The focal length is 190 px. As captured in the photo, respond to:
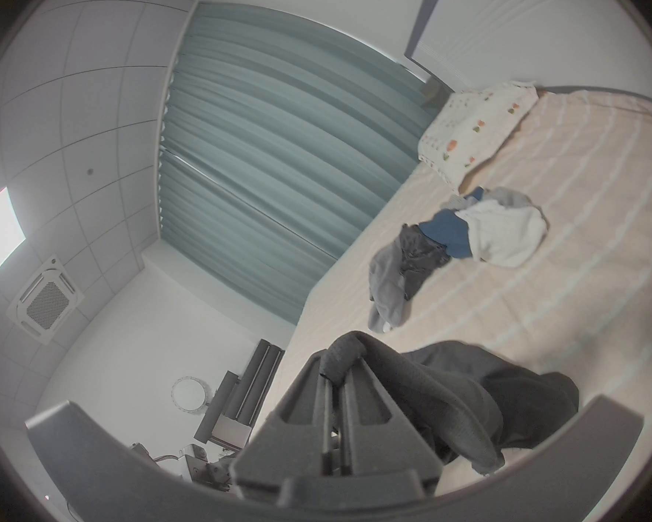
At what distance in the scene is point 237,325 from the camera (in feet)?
8.73

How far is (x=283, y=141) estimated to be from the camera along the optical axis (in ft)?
4.59

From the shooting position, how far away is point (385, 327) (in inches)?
20.20

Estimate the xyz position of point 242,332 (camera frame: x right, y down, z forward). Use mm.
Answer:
(-1271, 1101, 2713)

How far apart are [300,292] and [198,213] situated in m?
1.67

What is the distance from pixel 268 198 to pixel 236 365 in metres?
2.42

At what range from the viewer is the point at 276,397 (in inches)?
38.12

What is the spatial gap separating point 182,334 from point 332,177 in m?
2.94

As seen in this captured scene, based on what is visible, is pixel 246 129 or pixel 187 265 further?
pixel 187 265

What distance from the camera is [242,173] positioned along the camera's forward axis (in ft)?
5.41

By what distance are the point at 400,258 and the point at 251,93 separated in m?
1.73

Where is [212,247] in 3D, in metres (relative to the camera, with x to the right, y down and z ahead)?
(-1.574, -0.179, 2.412)

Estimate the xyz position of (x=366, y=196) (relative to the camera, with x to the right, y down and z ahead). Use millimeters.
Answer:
(343, -543, 1533)

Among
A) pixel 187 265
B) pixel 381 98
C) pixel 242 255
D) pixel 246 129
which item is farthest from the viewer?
pixel 187 265

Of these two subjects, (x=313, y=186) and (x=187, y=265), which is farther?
(x=187, y=265)

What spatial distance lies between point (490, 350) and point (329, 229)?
1.67 meters

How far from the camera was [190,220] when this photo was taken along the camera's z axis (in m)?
2.21

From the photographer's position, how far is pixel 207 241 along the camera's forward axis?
2373 millimetres

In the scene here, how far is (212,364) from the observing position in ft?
7.71

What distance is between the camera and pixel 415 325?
424mm

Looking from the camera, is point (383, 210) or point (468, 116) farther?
point (383, 210)

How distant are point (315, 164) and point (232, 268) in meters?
1.89

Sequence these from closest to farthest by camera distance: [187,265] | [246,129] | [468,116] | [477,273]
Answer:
[477,273] → [468,116] → [246,129] → [187,265]
